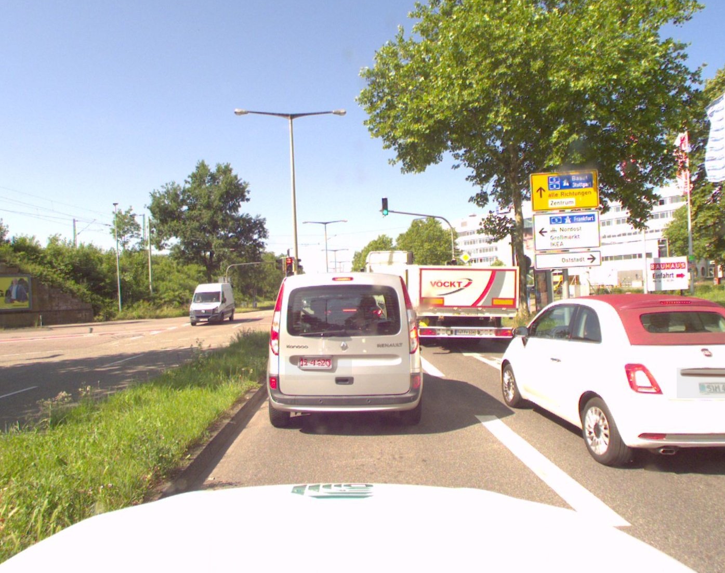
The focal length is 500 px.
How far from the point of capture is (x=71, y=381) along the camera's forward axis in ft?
33.3

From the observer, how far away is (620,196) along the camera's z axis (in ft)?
61.4

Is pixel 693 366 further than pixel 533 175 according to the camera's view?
No

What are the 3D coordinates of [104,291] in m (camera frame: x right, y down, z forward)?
(-23.36, 0.45, 43.69)

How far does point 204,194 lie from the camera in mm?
69394

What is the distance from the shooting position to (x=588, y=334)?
5.17m

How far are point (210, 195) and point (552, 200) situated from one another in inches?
2449

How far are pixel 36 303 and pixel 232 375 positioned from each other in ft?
128

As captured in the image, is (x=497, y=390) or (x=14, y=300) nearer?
(x=497, y=390)

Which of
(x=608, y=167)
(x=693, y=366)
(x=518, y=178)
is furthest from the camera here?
(x=518, y=178)

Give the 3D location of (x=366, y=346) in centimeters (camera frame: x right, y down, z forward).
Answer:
(1, 64, 545)

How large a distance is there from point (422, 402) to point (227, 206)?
2870 inches

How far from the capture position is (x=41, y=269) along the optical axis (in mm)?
39356

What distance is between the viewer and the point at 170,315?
46.2 m

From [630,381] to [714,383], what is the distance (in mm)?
591

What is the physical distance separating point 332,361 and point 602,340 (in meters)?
2.65

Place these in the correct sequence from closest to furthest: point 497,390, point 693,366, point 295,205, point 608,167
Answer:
point 693,366
point 497,390
point 608,167
point 295,205

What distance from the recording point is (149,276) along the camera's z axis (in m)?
56.3

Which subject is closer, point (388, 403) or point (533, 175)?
point (388, 403)

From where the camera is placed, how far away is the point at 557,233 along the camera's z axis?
52.1ft

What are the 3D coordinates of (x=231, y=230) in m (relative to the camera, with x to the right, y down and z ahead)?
(-18.56, -7.69, 68.99)

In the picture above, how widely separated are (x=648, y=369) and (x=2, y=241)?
49.2 m

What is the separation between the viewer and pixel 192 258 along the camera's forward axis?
7215 centimetres
